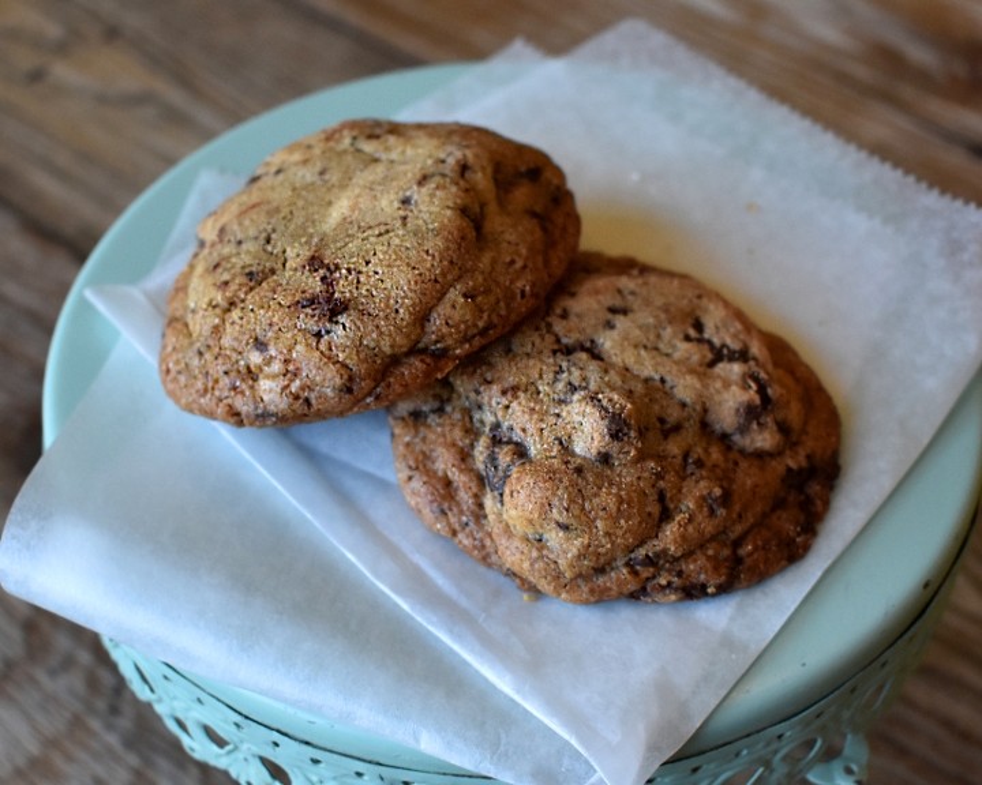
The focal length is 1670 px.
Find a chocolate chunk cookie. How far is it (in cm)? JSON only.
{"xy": [623, 442], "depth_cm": 33.1}
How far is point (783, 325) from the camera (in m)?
0.386
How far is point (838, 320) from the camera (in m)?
0.386
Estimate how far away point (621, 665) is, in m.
0.326
